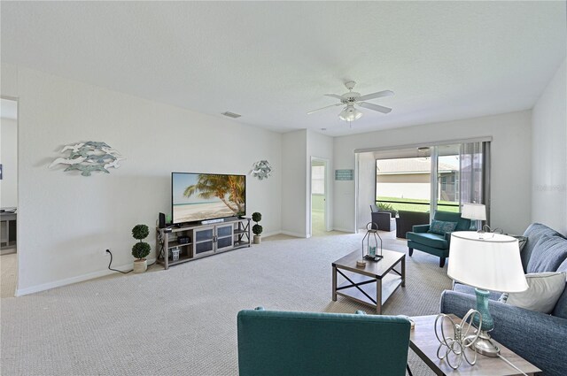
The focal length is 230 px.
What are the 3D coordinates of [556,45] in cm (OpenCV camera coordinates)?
(254, -132, 215)

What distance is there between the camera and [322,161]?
20.9ft

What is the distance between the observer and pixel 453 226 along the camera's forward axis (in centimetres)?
396

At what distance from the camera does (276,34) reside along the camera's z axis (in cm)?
207

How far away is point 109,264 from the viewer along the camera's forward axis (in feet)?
11.1

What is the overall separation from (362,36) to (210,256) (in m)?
3.88

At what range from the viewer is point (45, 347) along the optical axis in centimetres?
187

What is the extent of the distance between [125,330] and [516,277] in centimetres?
285

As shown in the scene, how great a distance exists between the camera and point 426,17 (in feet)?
5.99

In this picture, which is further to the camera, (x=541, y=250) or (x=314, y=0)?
(x=541, y=250)

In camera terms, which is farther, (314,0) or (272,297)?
(272,297)

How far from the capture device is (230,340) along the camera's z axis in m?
1.97

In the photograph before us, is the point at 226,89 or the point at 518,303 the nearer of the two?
the point at 518,303

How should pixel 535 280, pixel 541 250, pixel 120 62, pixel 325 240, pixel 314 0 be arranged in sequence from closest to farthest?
pixel 535 280 < pixel 314 0 < pixel 541 250 < pixel 120 62 < pixel 325 240

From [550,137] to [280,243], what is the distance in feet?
14.5

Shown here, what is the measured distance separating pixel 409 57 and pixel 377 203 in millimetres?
6014

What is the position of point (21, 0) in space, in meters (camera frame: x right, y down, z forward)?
(-1.93, -1.39, 1.71)

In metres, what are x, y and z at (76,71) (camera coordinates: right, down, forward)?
(-2.49, -1.40, 2.79)

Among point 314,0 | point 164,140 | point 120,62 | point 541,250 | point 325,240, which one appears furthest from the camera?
point 325,240

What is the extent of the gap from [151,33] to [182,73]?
2.52 feet

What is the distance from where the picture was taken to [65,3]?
1.74 metres

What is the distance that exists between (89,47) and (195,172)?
7.56 ft

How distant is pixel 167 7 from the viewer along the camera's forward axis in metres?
1.76
